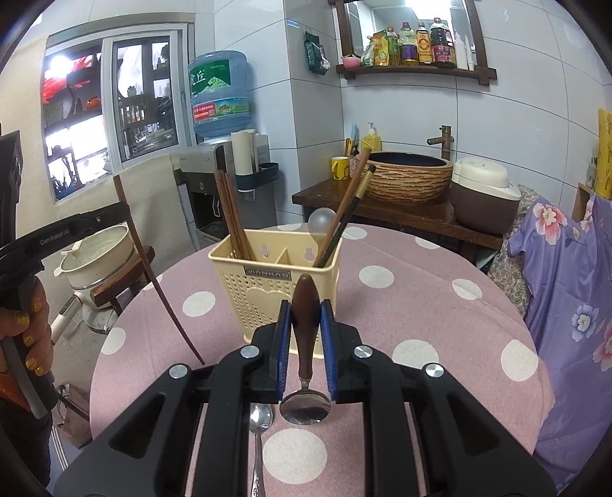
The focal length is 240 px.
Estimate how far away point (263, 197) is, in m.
1.051
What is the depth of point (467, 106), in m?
0.710
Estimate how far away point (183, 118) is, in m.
0.937
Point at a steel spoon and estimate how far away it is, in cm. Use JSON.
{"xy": [259, 432], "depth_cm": 20.3}
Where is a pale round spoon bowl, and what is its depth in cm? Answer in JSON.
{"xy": [321, 221], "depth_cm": 27.2}
